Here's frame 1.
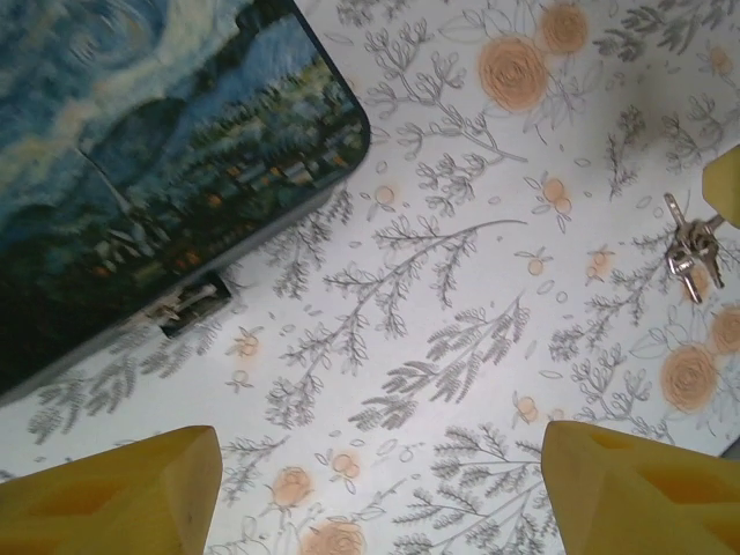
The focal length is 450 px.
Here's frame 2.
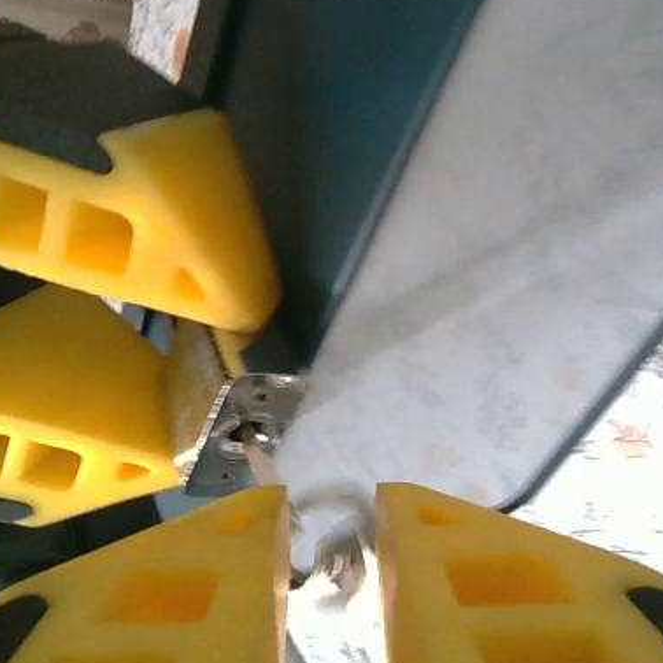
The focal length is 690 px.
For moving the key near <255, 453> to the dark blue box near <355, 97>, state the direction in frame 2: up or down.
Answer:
up
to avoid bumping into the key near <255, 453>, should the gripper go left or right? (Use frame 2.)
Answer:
right
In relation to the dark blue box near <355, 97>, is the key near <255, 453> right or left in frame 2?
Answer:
left
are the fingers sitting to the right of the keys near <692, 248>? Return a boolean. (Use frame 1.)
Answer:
false
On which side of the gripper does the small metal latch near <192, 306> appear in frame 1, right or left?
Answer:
left
